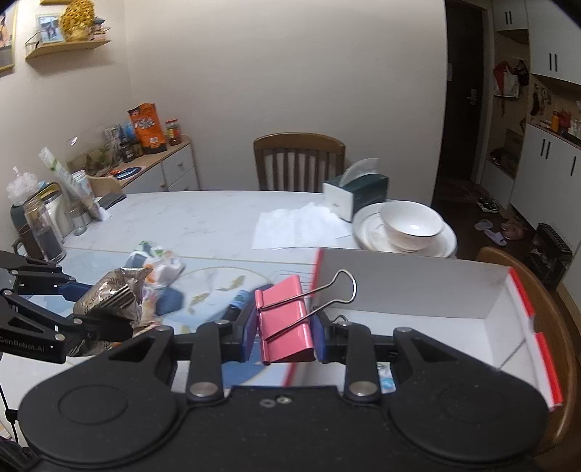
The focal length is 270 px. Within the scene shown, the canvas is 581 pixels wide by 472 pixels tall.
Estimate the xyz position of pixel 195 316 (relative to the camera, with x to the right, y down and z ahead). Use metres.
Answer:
(-0.138, 0.104, 0.391)

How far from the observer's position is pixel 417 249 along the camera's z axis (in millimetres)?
414

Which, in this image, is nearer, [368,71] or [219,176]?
[368,71]

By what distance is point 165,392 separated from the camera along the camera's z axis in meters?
0.051

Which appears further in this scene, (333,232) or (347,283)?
(333,232)

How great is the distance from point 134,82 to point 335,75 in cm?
108.3

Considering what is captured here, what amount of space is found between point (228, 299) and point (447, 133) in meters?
2.962

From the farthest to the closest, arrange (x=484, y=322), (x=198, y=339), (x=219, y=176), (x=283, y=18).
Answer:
(x=219, y=176) → (x=283, y=18) → (x=484, y=322) → (x=198, y=339)

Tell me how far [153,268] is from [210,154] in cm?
107.6

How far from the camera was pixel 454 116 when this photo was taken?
2.209 meters

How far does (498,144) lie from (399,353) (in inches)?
121.64

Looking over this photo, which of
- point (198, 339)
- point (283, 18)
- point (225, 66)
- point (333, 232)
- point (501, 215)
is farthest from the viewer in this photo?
point (501, 215)

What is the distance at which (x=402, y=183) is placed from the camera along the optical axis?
127.7cm

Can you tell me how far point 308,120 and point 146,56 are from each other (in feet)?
3.159

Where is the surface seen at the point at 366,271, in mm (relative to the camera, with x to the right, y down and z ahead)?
(105, 29, 337)

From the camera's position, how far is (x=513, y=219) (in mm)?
1806

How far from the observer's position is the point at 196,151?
134.9 cm

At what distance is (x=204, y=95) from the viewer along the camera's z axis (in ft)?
3.800

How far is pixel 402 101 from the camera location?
103.4 cm

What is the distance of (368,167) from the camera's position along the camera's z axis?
1.967 ft

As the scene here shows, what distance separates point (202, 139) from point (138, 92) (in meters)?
0.507

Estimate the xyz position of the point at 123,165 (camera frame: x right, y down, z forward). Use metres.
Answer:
(-0.762, -0.389, 1.070)

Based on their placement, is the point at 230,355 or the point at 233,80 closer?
the point at 230,355
